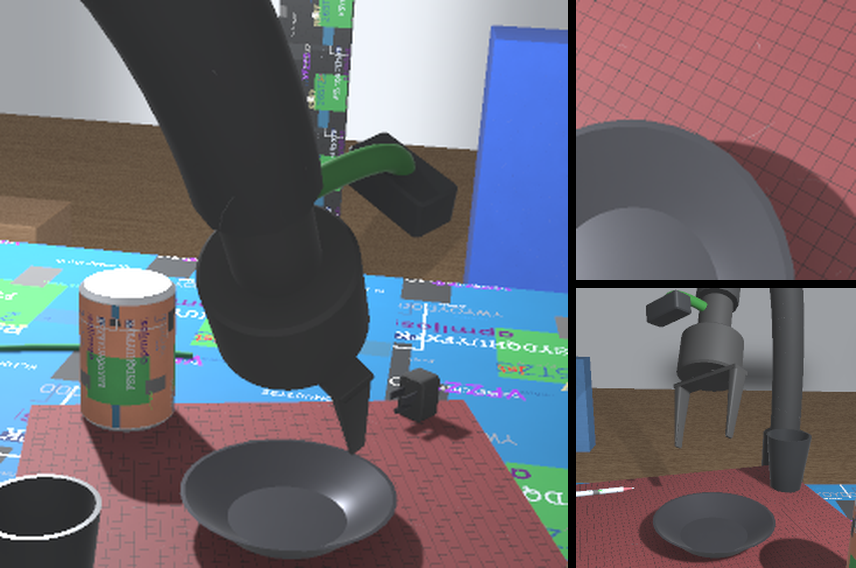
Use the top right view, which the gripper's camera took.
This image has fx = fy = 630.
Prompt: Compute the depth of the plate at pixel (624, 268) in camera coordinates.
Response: ~25.6cm

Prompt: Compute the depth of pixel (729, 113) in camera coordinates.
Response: ~27.3cm

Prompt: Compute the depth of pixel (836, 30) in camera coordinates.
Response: ~27.4cm

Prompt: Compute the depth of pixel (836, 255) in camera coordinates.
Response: ~24.2cm

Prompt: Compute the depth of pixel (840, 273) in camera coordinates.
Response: ~23.9cm

